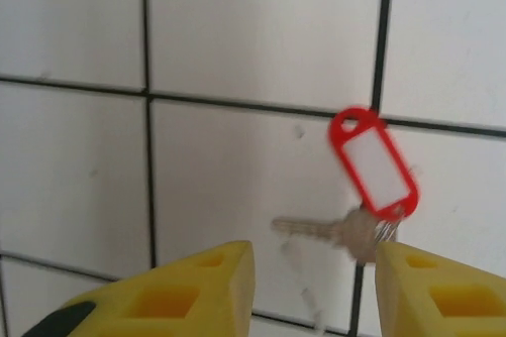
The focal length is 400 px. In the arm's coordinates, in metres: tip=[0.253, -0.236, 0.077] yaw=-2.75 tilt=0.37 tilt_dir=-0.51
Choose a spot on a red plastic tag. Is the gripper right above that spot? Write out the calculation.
Red plastic tag: pixel (374, 163)
Where the gripper would land: (354, 172)
Error right in the picture ≈ 0.007 m
Error up in the picture ≈ 0.005 m
Picture right, in the arm's axes = (cos(yaw), sin(yaw)) = (cos(-2.75), sin(-2.75)) = (-0.924, -0.382)
Picture up, in the arm's axes = (-sin(yaw), cos(yaw)) = (0.382, -0.924)
Move = error right × picture right + error up × picture up = 0.007 × (-0.924, -0.382) + 0.005 × (0.382, -0.924) = (-0.005, -0.007) m
Target = tip + move = (0.253, -0.236) + (-0.005, -0.007) = (0.248, -0.243) m
Distance to move = √((-0.005)² + (-0.007)²) = 0.009 m
Lined up (within 0.02 m)? 0.009 < 0.02, so yes
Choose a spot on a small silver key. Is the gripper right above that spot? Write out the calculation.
Small silver key: pixel (321, 229)
Where the gripper would land: (354, 172)
Error right in the picture ≈ -0.014 m
Error up in the picture ≈ -0.027 m
Picture right, in the arm's axes = (cos(yaw), sin(yaw)) = (cos(-2.75), sin(-2.75)) = (-0.924, -0.382)
Picture up, in the arm's axes = (-sin(yaw), cos(yaw)) = (0.382, -0.924)
Move = error right × picture right + error up × picture up = -0.014 × (-0.924, -0.382) + (-0.027) × (0.382, -0.924) = (0.003, 0.030) m
Target = tip + move = (0.253, -0.236) + (0.003, 0.030) = (0.256, -0.206) m
Distance to move = √(0.003² + 0.030²) = 0.030 m
Lined up (within 0.02 m)? 0.030 ≥ 0.02, so no
